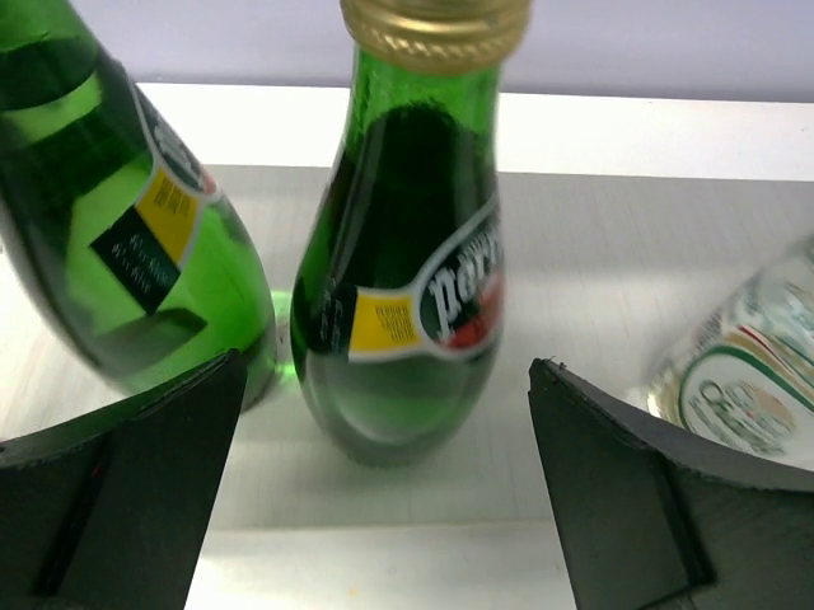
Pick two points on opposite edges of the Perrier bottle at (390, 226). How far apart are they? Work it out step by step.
Physical span ≈ 4.3 cm
Edge pixels: (315, 220), (500, 237)
Span in the image = √((500 - 315)² + (237 - 220)²) = 186 px
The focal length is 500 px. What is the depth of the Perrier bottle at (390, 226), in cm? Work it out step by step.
Depth = focal length · physical span / span in the image = 500 · 4.3 / 186 = 11.6 cm
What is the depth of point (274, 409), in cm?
21.6
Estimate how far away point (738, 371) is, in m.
0.167
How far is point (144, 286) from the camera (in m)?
0.129
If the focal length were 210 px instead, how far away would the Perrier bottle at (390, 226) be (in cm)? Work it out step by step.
Depth = focal length · physical span / span in the image = 210 · 4.3 / 186 = 4.9 cm
